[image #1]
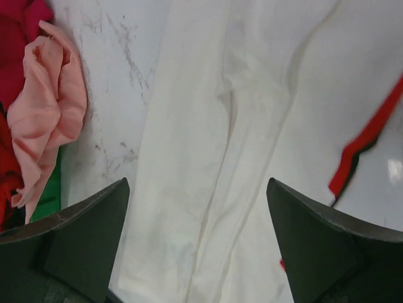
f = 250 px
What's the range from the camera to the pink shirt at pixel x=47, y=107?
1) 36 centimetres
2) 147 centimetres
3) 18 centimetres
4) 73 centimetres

1

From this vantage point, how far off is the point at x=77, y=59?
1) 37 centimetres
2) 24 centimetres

1

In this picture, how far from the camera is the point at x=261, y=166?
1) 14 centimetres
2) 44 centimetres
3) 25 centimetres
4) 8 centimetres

3

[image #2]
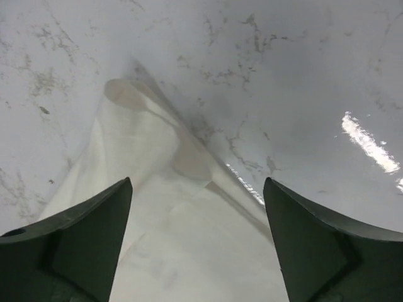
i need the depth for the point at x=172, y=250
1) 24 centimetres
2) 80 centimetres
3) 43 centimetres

1

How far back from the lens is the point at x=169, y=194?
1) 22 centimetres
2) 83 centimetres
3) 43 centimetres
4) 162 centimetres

1

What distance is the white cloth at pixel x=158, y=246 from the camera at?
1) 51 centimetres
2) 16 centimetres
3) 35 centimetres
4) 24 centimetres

4

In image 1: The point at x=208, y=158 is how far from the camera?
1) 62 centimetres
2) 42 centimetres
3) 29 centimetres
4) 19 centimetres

3

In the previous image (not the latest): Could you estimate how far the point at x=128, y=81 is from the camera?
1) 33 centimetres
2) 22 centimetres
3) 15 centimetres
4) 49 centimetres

1

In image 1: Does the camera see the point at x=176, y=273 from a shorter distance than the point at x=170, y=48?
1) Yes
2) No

2

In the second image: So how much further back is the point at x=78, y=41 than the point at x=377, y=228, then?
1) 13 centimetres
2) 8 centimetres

1

